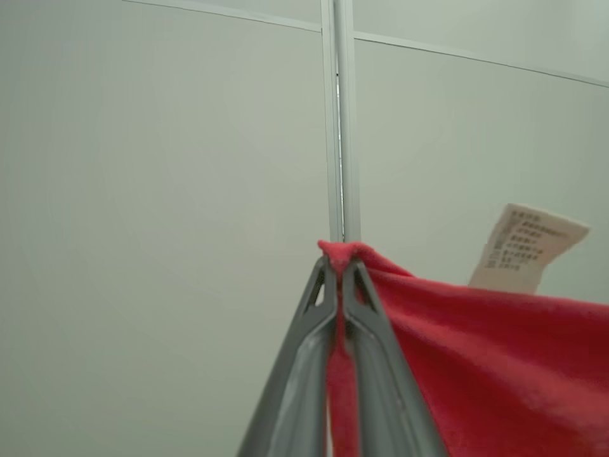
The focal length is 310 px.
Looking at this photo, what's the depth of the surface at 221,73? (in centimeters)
66.0 centimeters from the camera.
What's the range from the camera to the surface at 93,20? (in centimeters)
About 61.8 centimeters from the camera.
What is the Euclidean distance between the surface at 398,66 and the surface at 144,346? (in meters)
About 0.800 meters apart.
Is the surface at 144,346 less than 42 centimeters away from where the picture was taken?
nope
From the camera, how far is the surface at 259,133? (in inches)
Close to 26.3 inches.
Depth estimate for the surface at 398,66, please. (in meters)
Approximately 0.723 meters.
